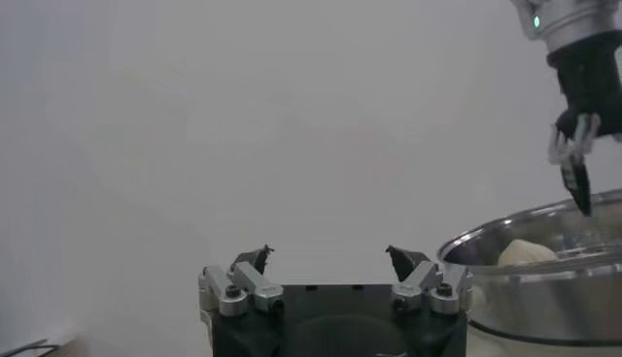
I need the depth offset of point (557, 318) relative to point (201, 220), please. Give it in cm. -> -37.3
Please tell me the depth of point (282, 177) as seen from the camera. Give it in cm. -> 65.8
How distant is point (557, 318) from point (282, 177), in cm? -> 48.8
